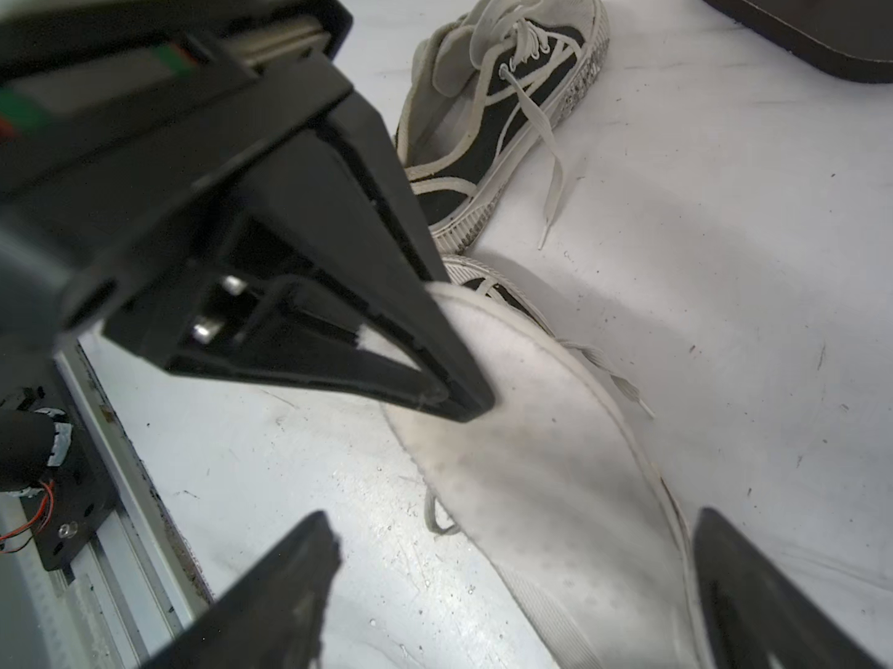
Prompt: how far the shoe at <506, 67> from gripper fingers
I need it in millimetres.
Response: 259 mm

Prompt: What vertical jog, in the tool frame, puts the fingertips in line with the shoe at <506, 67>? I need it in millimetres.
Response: up 93 mm

